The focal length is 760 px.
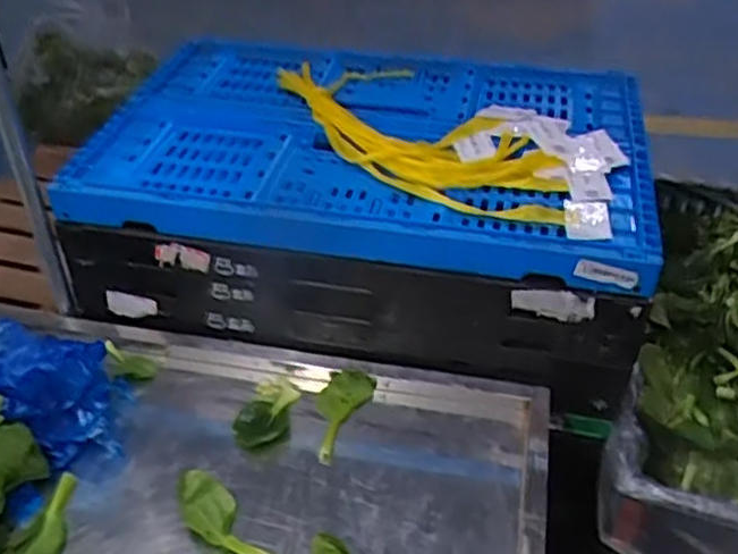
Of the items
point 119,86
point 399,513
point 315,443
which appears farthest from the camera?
point 119,86

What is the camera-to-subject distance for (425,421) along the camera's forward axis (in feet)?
2.523

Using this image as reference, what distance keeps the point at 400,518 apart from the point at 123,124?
49.9 centimetres

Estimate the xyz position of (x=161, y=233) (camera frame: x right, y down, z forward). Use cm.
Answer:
(-19.9, -4.2, 72.5)

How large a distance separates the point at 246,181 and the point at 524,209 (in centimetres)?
27.1

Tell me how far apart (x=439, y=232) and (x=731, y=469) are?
0.374 m

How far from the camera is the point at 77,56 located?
2.025 m

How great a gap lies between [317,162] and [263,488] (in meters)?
0.319

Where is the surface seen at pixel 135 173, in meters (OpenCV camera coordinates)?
(-0.235, -0.104, 0.760)

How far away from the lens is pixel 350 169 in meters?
0.746

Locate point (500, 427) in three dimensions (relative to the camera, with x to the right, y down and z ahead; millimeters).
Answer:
(129, 148, 750)

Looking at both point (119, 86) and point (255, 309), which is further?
point (119, 86)

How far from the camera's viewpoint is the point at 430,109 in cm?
83.4

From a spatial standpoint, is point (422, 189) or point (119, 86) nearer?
point (422, 189)

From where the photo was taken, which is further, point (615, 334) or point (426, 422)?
point (426, 422)

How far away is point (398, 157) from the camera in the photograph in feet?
2.419

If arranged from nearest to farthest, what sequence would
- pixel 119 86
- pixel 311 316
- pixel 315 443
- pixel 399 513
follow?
pixel 399 513
pixel 311 316
pixel 315 443
pixel 119 86

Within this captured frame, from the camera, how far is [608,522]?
28.40 inches

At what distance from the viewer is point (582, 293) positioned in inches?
26.19

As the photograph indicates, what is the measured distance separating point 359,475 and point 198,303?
0.801 ft

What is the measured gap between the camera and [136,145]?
2.590 ft

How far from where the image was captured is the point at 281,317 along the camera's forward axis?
767mm

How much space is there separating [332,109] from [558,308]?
0.317 m
